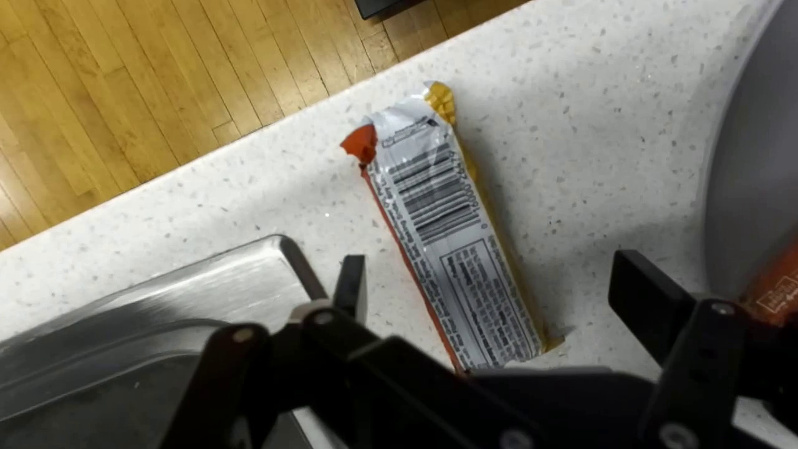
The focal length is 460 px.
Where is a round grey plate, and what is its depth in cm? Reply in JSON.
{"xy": [760, 162], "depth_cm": 17.0}
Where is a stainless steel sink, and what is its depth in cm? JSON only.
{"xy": [219, 274], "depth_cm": 21.0}
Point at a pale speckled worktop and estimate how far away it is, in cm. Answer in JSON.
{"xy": [580, 155], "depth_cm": 18.0}
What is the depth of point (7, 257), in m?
0.227
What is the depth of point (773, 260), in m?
0.181
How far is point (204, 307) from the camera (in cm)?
21.5
